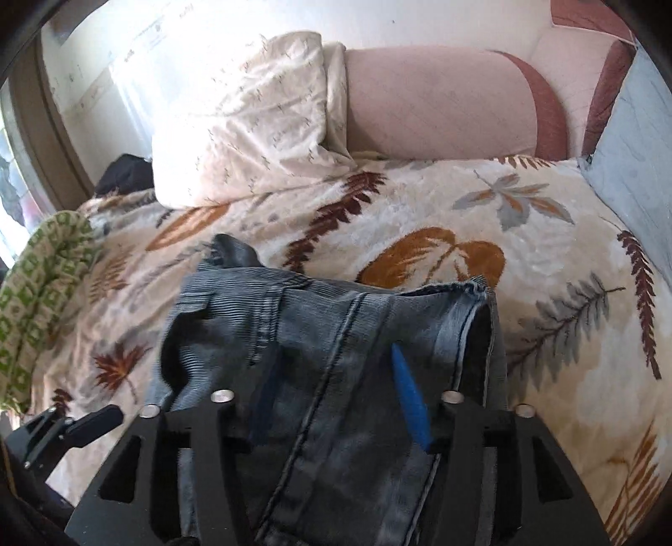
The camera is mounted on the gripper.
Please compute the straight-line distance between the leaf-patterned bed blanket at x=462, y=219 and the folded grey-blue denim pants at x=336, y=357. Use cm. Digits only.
21.5
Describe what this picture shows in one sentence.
Black gripper jaws with blue tips are at a dark denim garment in front of a cream leaf-print blanket, with pink and pale cushions behind and a green-and-white patterned fabric at the left.
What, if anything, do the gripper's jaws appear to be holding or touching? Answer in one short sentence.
The jaws appear to be touching or gripping a dark grey-blue denim garment.
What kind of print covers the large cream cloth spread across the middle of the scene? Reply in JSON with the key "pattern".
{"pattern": "leaves"}
